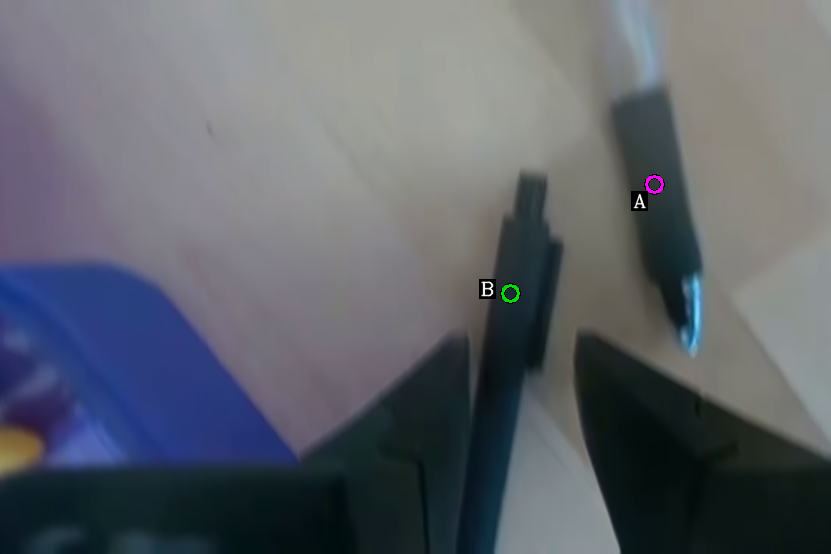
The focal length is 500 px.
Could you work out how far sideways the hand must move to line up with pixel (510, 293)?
About 0.3 cm to the left.

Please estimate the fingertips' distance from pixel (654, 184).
Estimated at 4.6 cm.

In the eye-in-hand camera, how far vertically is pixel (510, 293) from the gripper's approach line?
Go 1.6 cm up.

